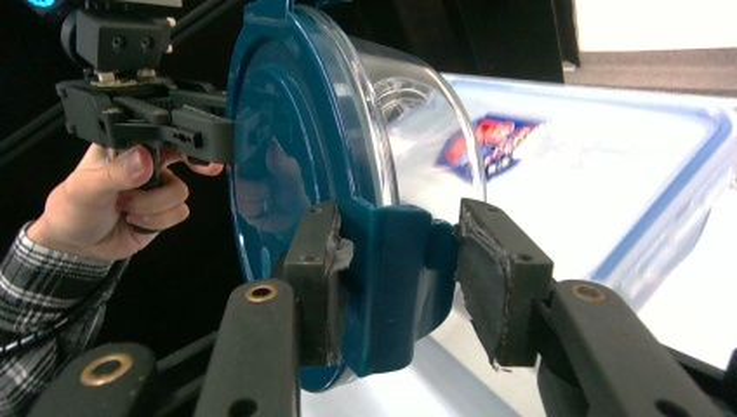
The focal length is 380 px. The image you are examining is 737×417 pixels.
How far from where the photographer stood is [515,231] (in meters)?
0.082

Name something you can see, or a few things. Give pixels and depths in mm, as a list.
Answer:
- rectangular box (610, 157): 179 mm

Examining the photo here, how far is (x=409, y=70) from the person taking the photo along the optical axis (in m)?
0.160

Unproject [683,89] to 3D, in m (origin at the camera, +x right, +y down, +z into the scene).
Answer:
(1.177, -0.442, 1.397)

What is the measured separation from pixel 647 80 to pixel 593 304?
1873mm

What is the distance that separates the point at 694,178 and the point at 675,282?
0.887 ft

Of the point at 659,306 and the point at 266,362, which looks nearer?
the point at 266,362

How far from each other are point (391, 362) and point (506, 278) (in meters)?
0.043

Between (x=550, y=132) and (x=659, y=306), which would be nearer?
(x=550, y=132)

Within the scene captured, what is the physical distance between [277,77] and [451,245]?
93 mm

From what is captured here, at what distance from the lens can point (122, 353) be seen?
0.185 feet

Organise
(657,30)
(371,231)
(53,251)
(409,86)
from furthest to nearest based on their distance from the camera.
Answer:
(657,30) → (53,251) → (409,86) → (371,231)

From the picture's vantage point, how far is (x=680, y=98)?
18.3cm

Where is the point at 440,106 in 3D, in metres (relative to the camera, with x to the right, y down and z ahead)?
(0.032, -0.044, 0.166)

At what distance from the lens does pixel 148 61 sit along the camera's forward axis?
25.2 centimetres

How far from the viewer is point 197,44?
1.018m

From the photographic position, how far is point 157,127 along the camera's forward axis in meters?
0.205

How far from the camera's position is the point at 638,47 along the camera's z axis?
152.4 centimetres
